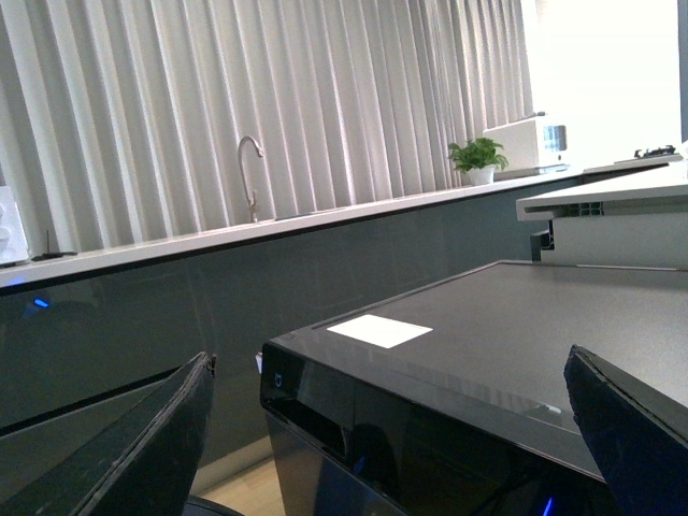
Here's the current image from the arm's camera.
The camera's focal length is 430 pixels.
Pixel (329,338) further away than pixel (467,354)?
[A] No
[B] Yes
-> [B]
Judging from the image, how far is pixel (467,354) from pixel (567,233)?
[A] 18 in
[B] 10 in
[C] 5 in
-> [A]
What's the depth of pixel (109,175) in this frame?
[A] 25 in
[B] 117 in
[C] 70 in
[D] 42 in
-> [C]
Compute the depth of pixel (552,359) in camera coordinates.
[A] 15 in
[B] 31 in
[C] 22 in
[D] 44 in
-> [A]
the camera and pixel (59,79) more than 130 in apart?
[A] No
[B] Yes
-> [A]
